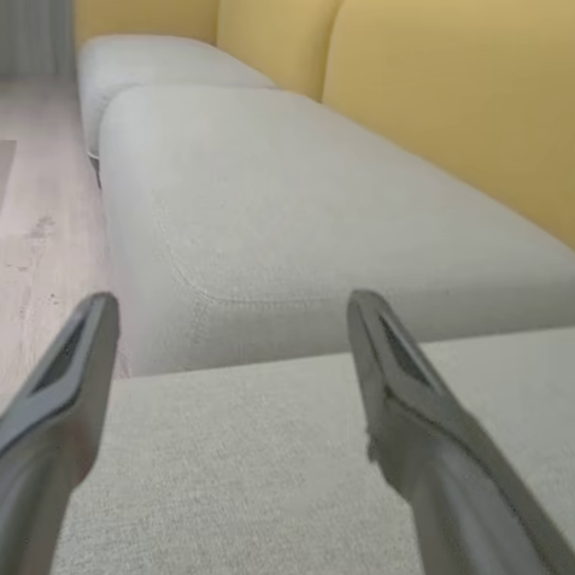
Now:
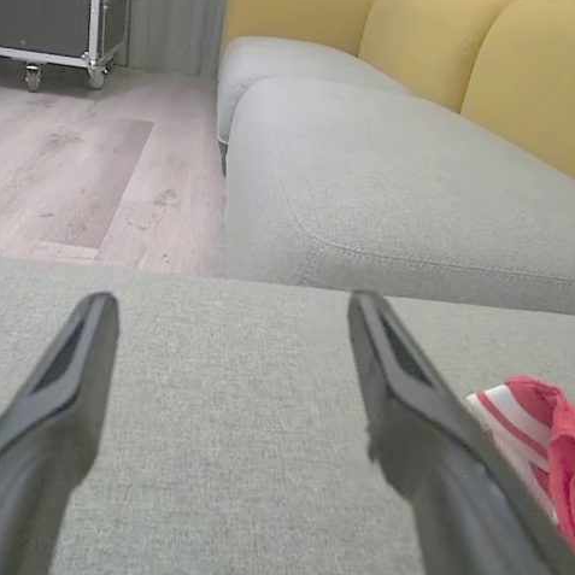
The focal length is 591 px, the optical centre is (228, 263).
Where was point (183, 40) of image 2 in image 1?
[34, 43]
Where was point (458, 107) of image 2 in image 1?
[319, 96]
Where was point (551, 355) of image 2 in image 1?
hidden
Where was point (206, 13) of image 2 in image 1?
[54, 12]
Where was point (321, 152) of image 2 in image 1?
[193, 184]
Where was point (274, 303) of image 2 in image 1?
[168, 419]
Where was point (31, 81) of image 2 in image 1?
out of view
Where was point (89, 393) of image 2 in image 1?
on the gripper
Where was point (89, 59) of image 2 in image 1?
out of view
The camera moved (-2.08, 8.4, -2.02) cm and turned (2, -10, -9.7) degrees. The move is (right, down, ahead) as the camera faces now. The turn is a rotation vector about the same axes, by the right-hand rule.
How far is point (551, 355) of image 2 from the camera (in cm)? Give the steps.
Same point in image 1: hidden, so can't triangulate
Depth ~ 36.4 cm
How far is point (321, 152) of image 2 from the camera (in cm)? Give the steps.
Same point in image 1: (193, 184)
Lens distortion: small
Corrected for the turn = (193, 184) rotated by (-2, 10, 9.7) degrees = (308, 208)
Parallax in y = 208 - 152 = 56 px
Pixels from centre = 208 - 263 = -55 px
Depth = (focal length * move down - pixels from centre * move ahead) / parallax = (591 * 8.4 - (-55) * (-2.02)) / 56 = (4964.4 - 111.1) / 56 = 4853.3 / 56 = 86.7 cm
